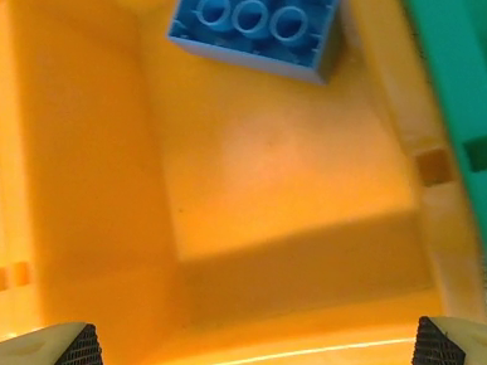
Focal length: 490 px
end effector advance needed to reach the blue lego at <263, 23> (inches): 4.5
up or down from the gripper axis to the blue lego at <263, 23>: up
